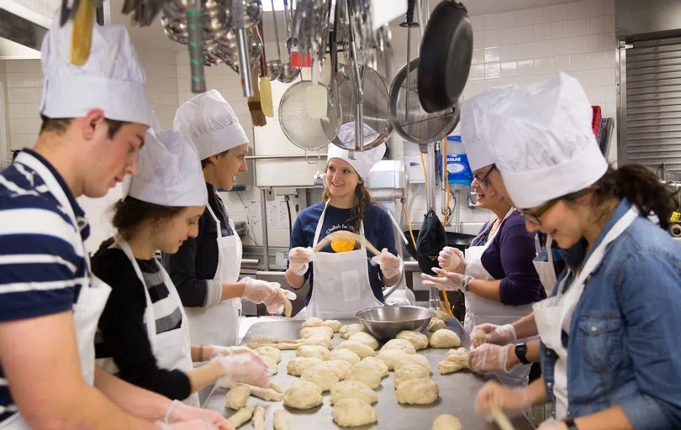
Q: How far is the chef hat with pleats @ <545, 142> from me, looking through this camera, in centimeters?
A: 174.5 cm.
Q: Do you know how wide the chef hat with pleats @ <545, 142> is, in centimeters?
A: My estimate is 24.8 cm.
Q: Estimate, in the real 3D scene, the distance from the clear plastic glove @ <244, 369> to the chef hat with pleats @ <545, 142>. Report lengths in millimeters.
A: The distance is about 1001 mm.
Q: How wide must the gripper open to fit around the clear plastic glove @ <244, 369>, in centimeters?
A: It's about 9.1 cm across.
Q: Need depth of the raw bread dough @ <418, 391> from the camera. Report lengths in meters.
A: Depth: 2.112 m.
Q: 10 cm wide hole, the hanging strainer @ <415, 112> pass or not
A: no
